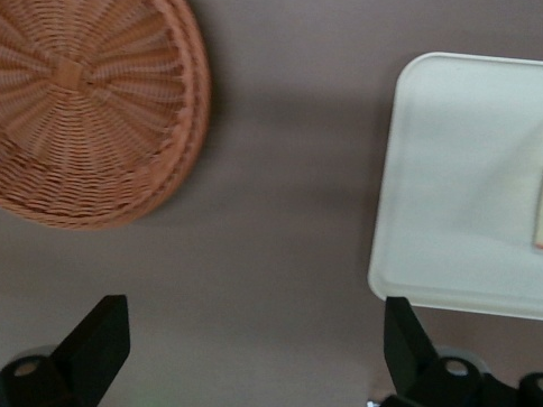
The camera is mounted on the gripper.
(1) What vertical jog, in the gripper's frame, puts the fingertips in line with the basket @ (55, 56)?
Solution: Up by 110 millimeters.
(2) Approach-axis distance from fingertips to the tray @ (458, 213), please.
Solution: 270 millimeters.
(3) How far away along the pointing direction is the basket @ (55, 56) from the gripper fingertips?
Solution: 278 millimeters.
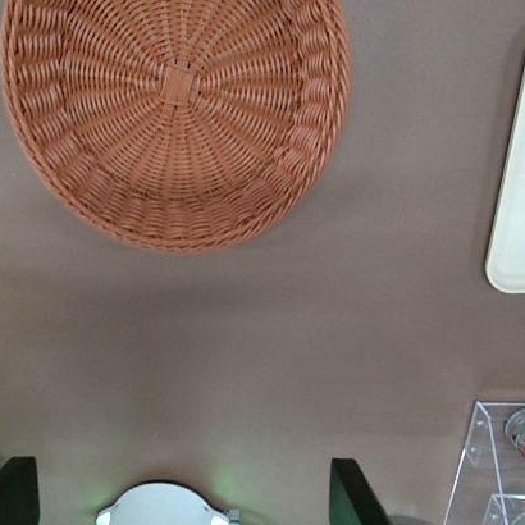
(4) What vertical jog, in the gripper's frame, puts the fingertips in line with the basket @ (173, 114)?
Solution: Up by 179 millimeters.
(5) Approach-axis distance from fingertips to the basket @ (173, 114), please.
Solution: 336 millimeters.
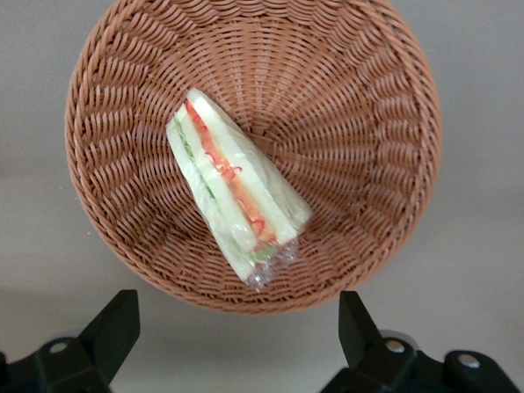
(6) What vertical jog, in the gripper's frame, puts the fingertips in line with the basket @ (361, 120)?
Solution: Up by 87 millimeters.
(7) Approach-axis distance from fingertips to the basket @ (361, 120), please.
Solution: 151 millimeters.
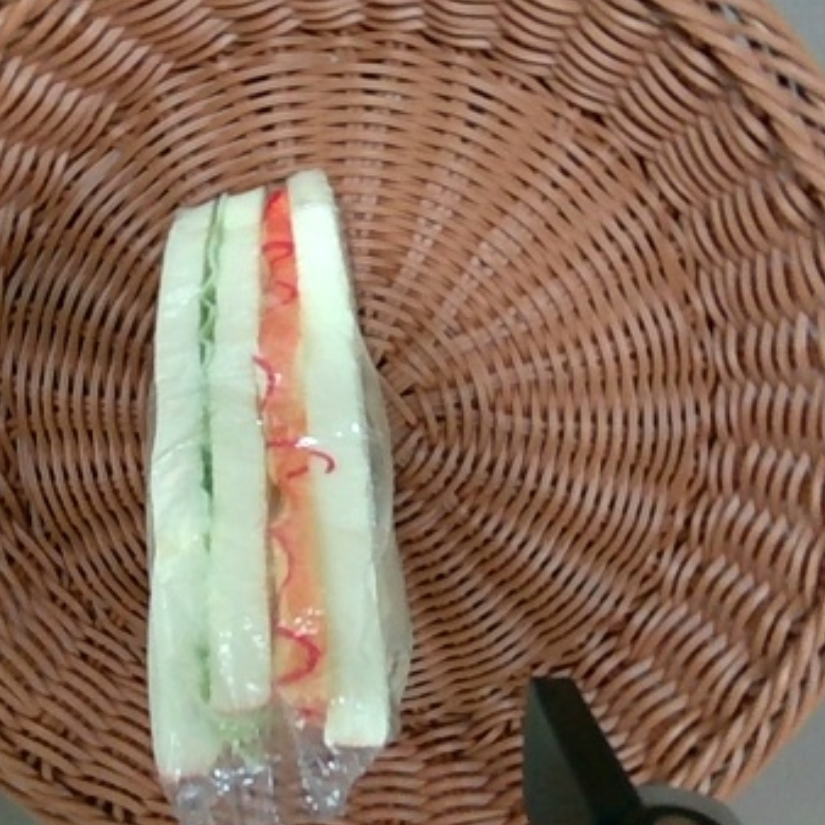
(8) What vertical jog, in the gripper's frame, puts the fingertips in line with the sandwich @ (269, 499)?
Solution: Up by 20 millimeters.
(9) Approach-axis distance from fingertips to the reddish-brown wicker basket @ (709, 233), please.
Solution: 117 millimeters.
